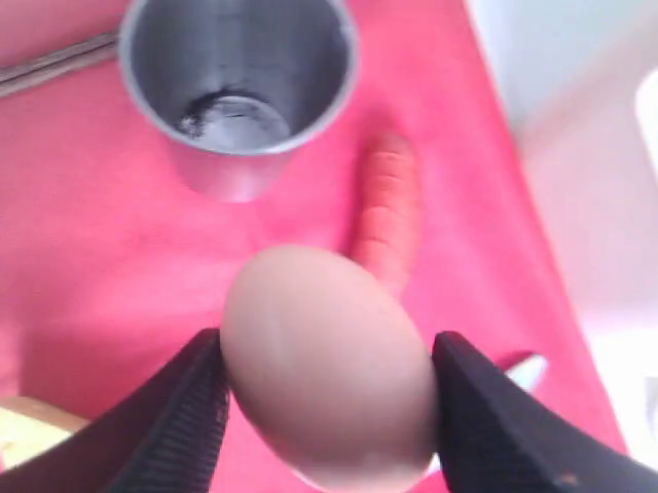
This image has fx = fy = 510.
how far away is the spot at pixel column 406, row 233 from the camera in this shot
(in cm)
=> 22.0
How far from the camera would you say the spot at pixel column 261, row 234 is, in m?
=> 0.232
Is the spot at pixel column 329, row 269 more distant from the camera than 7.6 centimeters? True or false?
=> true
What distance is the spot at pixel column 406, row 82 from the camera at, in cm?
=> 26.2
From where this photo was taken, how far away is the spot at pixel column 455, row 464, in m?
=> 0.100
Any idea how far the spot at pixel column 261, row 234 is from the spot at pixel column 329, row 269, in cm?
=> 12.5
